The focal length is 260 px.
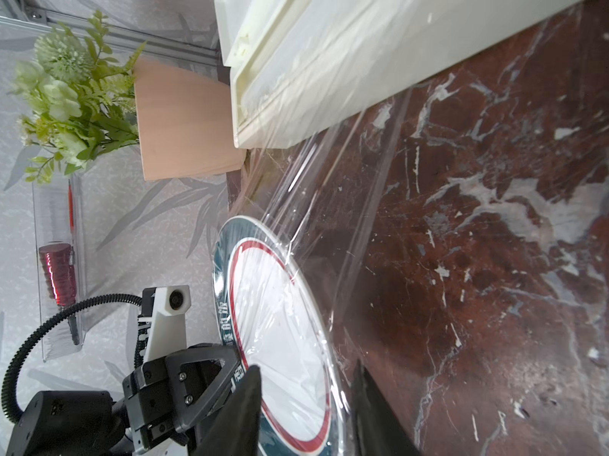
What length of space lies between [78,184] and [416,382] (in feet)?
2.493

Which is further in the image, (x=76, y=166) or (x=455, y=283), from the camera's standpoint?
(x=76, y=166)

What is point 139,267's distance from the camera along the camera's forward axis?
65.3cm

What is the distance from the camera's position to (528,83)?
0.437ft

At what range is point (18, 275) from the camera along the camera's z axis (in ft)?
1.784

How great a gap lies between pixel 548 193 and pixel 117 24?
850 mm

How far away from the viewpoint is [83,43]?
39.6 cm

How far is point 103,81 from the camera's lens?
14.36 inches

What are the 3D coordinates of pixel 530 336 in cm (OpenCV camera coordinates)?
(12.4, 5.5, 14.1)

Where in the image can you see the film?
(341,166)

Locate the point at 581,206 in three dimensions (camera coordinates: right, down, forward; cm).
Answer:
(13.0, -0.9, 12.0)

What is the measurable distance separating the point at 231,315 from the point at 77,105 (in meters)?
0.369

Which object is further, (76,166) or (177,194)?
(177,194)

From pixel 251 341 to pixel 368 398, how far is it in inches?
6.76

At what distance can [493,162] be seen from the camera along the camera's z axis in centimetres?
15.0

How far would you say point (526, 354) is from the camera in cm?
14.3

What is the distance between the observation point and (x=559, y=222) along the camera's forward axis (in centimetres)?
12.7
